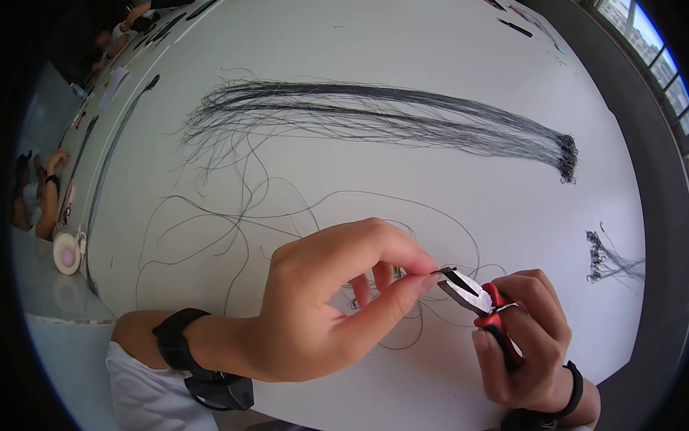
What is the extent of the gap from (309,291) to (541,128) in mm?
328

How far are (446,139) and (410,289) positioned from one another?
0.167 meters

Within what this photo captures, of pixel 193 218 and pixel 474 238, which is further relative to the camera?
pixel 193 218

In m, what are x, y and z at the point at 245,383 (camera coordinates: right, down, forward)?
(-0.088, 0.142, 0.143)

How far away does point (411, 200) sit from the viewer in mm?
192

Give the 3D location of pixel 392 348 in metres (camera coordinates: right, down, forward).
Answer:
(0.038, 0.110, 0.162)

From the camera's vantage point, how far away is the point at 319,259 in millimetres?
88

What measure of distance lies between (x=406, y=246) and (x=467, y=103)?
21.8 centimetres

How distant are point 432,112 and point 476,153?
0.063 m

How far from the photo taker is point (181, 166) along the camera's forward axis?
0.221 metres

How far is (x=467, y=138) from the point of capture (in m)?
0.201

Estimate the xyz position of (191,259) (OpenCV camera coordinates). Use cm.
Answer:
(-15.4, 4.3, 18.9)

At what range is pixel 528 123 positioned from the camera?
20.4 centimetres

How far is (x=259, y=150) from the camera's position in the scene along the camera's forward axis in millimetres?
215

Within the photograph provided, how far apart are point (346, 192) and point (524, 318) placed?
16.7 cm

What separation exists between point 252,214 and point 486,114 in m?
0.273

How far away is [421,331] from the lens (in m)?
0.164

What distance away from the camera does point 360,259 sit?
0.089 metres

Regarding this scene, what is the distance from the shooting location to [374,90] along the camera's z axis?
222 millimetres
